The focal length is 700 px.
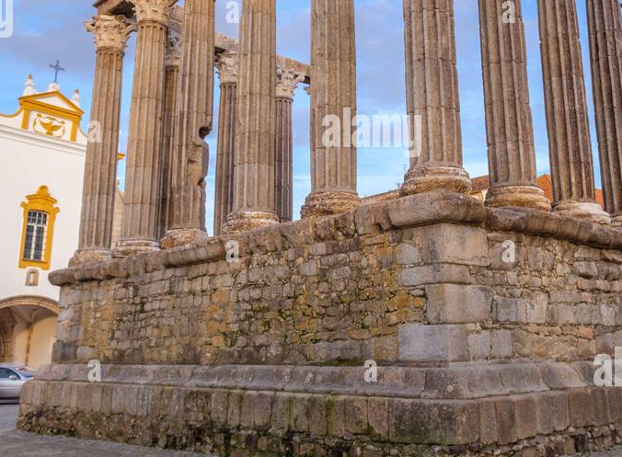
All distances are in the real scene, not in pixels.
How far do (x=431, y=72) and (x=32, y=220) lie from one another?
22654 mm

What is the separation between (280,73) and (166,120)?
2938mm

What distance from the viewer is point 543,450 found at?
7.35m

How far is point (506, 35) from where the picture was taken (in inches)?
370

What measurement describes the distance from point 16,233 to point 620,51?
22531 millimetres

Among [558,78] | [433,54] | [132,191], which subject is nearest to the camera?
[433,54]

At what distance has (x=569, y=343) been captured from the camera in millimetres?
8488

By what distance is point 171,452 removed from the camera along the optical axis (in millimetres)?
9936

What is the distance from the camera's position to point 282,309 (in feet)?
30.5

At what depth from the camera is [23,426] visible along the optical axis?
1406cm

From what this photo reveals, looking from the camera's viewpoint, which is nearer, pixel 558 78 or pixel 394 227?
pixel 394 227

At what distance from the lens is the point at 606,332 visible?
29.8ft

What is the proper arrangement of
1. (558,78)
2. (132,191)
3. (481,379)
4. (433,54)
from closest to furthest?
1. (481,379)
2. (433,54)
3. (558,78)
4. (132,191)

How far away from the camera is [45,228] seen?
2796 cm

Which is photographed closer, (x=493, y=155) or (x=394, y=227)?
(x=394, y=227)

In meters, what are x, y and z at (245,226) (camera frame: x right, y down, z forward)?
(-0.97, -0.04, 10.67)

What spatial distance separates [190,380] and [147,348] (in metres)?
1.85

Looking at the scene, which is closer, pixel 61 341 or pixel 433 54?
pixel 433 54

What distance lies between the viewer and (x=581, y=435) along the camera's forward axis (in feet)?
25.7

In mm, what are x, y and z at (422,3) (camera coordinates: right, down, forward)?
(1439, -2904, 8735)

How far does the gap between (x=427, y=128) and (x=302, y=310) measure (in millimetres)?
2773

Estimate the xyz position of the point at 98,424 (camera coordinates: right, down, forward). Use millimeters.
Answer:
(-3454, 3196, 12143)

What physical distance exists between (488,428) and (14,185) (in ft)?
80.5
